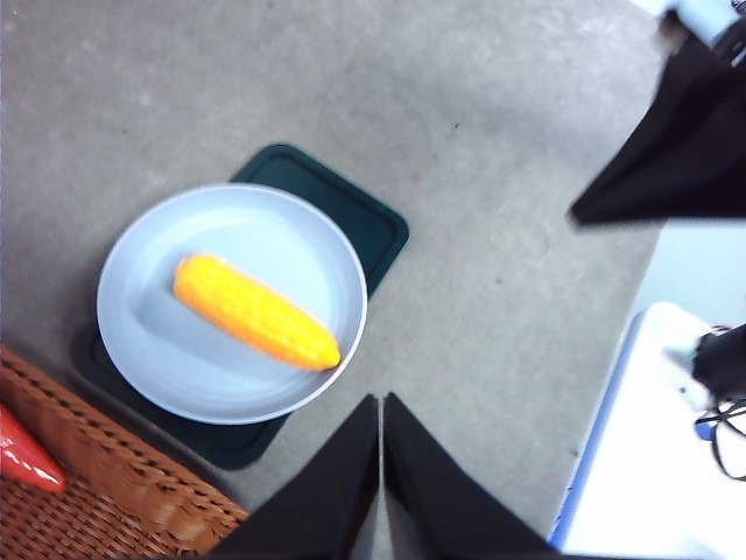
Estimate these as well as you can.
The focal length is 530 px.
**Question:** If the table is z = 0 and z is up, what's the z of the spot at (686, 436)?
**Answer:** It's 0 mm up.

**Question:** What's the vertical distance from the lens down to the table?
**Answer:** It's 427 mm up.

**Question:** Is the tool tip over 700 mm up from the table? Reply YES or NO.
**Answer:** NO

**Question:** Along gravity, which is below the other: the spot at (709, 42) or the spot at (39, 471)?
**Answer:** The spot at (39, 471) is lower.

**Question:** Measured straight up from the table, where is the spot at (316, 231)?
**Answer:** It's 20 mm up.

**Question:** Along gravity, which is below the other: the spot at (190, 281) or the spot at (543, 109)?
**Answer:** The spot at (543, 109) is lower.

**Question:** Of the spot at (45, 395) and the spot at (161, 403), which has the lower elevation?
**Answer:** It's the spot at (161, 403).

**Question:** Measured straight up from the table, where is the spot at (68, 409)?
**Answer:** It's 61 mm up.

